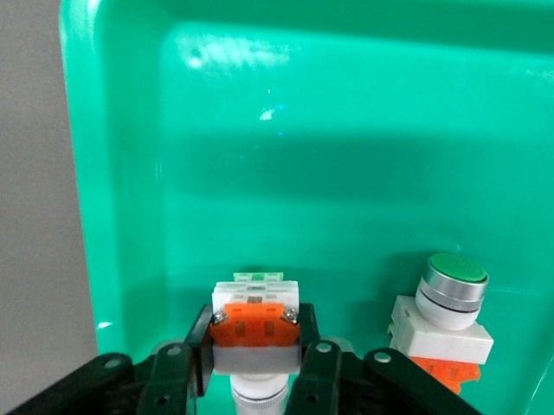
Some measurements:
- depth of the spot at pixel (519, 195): 15.7 cm
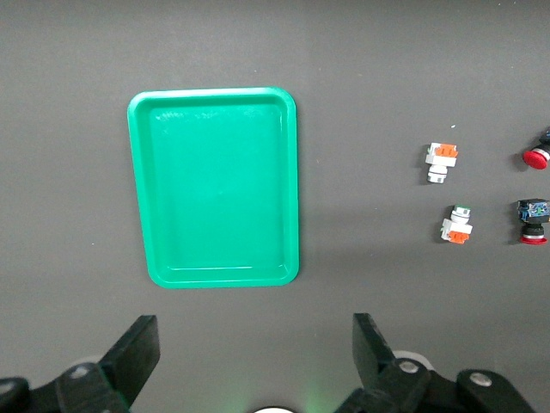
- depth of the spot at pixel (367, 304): 62.9 cm
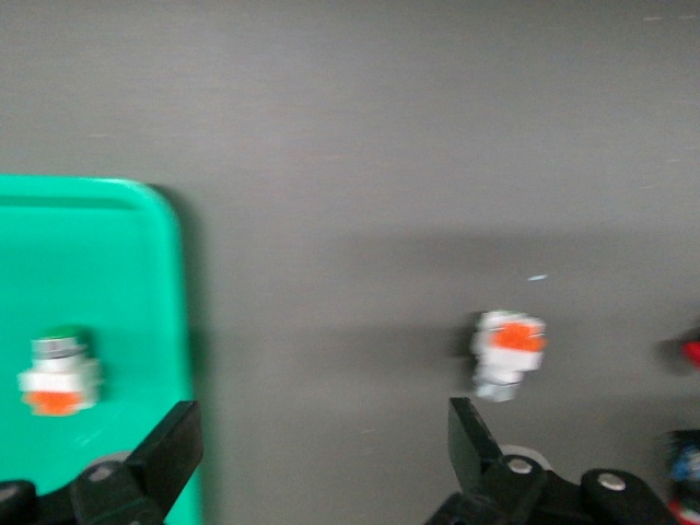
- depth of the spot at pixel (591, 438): 35.5 cm
